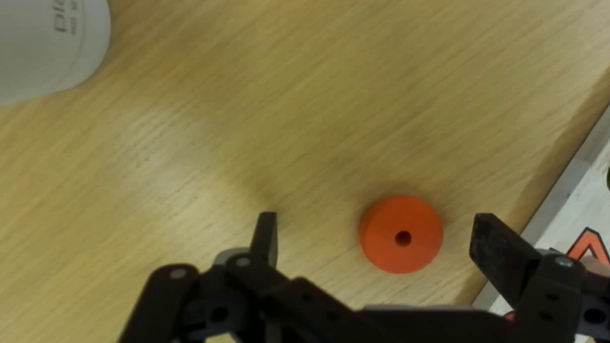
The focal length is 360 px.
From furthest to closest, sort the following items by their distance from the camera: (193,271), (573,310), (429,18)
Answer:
1. (429,18)
2. (193,271)
3. (573,310)

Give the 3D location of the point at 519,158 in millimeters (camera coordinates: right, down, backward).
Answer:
(97, -6, -164)

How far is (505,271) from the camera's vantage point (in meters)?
0.132

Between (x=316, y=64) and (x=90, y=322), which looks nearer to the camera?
(x=316, y=64)

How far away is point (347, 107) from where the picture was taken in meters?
0.157

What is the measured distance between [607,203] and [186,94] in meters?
0.187

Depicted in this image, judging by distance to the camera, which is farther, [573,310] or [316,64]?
[316,64]

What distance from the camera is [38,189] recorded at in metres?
0.164

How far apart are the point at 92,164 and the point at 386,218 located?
5.18 inches

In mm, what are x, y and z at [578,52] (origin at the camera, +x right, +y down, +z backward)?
(115, -50, -153)

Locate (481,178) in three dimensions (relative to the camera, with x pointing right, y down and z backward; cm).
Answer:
(8.1, 0.3, -16.6)

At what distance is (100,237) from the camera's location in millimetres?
170

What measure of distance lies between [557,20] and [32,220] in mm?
244

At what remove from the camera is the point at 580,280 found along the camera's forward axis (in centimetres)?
10.5

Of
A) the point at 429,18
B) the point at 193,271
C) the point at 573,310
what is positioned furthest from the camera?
the point at 429,18

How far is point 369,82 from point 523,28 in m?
0.066

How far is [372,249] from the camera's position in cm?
16.2

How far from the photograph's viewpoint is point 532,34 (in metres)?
0.151

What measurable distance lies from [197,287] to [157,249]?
0.253 feet

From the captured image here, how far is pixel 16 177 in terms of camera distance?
0.162m

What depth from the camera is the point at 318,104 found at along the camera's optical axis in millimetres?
157

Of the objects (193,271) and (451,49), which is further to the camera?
(451,49)

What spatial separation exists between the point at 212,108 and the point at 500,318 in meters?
0.128
